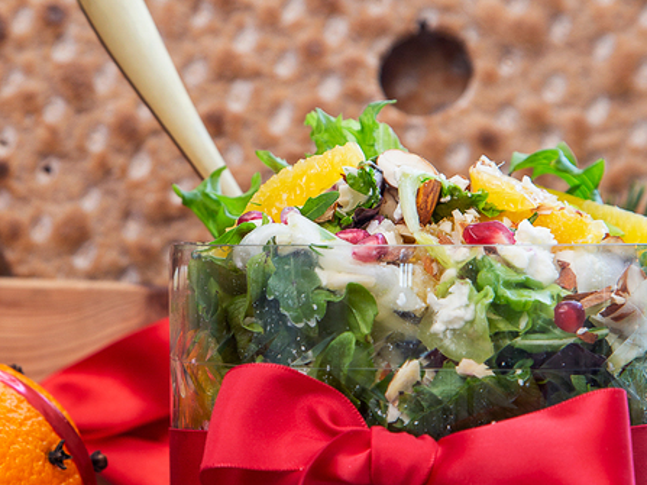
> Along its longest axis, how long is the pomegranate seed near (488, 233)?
0.5 inches
